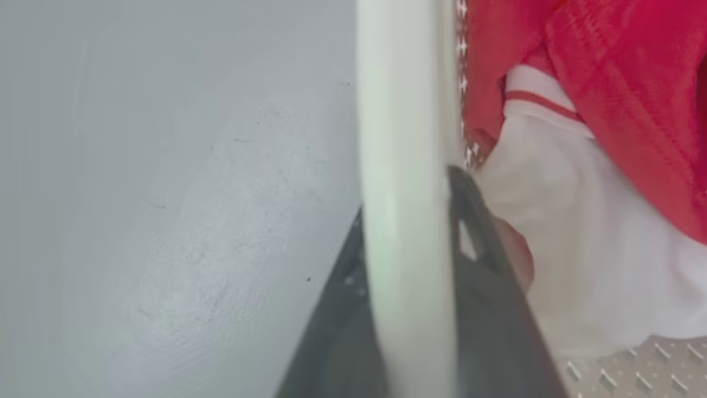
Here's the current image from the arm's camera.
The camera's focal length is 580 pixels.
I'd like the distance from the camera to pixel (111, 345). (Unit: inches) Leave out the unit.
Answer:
10.6
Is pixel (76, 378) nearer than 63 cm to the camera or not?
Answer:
yes
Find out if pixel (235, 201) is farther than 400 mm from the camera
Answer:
no
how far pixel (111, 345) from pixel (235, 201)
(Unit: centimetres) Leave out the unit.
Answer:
8.4
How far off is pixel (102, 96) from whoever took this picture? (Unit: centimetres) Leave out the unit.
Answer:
24.7
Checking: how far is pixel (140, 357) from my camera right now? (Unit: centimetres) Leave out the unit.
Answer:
27.0
